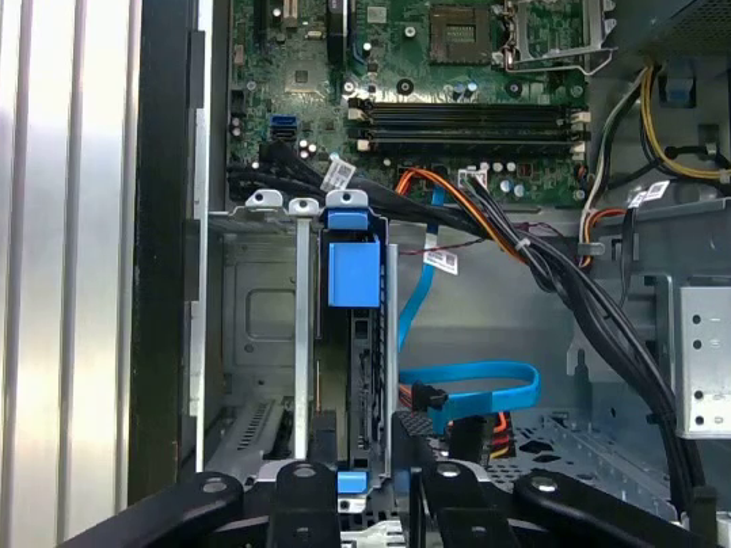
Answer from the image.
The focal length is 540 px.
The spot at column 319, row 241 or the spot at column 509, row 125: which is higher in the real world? spot at column 319, row 241
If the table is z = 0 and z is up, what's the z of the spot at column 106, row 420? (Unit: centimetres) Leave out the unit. 0.0
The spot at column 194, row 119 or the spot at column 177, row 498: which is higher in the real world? spot at column 177, row 498
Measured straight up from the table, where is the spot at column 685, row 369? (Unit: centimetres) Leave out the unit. 16.1
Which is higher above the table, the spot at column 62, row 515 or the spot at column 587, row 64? spot at column 587, row 64
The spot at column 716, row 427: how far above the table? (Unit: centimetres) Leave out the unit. 16.1
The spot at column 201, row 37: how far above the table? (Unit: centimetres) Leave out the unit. 17.1
